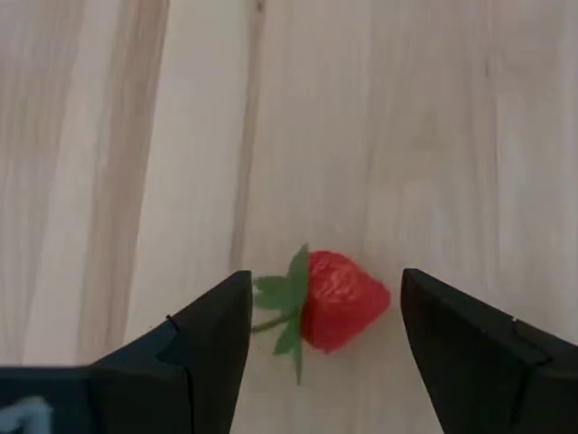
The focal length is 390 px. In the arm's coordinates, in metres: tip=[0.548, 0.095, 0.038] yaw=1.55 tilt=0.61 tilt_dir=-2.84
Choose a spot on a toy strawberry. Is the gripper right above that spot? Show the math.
Toy strawberry: pixel (337, 299)
Going straight down, the gripper lands at: (329, 287)
Offset right in the picture ≈ 0.002 m
Offset up in the picture ≈ -0.004 m
Picture right, in the arm's axes = (cos(yaw), sin(yaw)) = (cos(1.55), sin(1.55)) = (0.021, 1.000)
Picture up, in the arm's axes = (-sin(yaw), cos(yaw)) = (-1.000, 0.021)
Move = offset right × picture right + offset up × picture up = 0.002 × (0.021, 1.000) + (-0.004) × (-1.000, 0.021) = (0.004, 0.002) m
New position = tip + move = (0.548, 0.095) + (0.004, 0.002) = (0.552, 0.097) m
Distance to move = √(0.004² + 0.002²) = 0.004 m
Lined up (within 0.02 m)? 0.004 < 0.02, so yes
